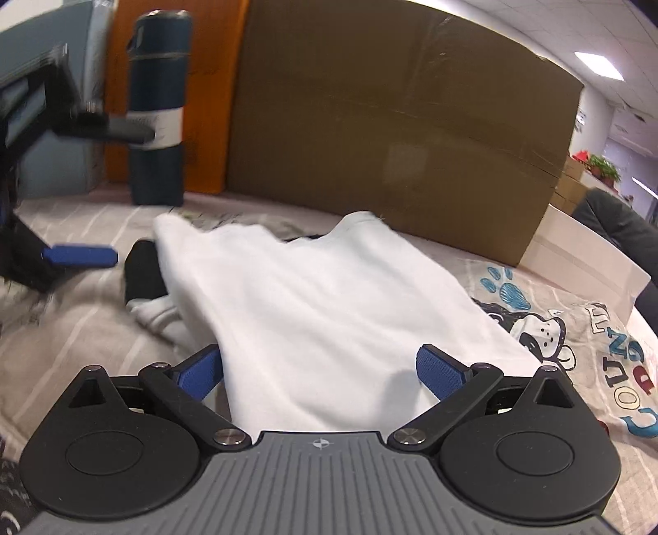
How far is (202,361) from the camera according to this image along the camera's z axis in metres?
0.107

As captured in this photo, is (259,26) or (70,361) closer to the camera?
(70,361)

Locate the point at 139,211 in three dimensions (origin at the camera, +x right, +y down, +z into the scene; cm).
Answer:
(-19.9, -6.9, 28.2)

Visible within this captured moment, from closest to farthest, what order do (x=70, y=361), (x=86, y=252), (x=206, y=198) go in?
1. (x=70, y=361)
2. (x=86, y=252)
3. (x=206, y=198)

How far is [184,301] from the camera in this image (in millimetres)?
149

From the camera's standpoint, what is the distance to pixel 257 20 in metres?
0.247

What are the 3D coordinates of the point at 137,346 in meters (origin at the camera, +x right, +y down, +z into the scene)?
(-0.105, 0.040, 0.146)

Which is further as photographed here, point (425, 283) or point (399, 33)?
point (399, 33)

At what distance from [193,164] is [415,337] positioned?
0.322 m

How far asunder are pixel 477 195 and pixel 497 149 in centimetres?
6.4

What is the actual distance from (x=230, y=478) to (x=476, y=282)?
295 mm

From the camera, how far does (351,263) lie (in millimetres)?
202

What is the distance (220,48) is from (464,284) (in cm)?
36.3

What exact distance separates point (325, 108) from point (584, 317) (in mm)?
359

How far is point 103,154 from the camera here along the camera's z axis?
0.327m

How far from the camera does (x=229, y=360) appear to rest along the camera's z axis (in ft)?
0.392

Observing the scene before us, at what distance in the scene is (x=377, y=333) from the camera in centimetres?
15.6

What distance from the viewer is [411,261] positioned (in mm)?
202

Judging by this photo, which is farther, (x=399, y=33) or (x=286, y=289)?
(x=399, y=33)

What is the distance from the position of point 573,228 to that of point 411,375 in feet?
1.259

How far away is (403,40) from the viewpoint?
247 mm

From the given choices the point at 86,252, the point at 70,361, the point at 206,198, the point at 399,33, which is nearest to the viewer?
the point at 70,361

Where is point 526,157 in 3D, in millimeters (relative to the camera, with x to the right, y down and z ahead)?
(239, -140, 286)
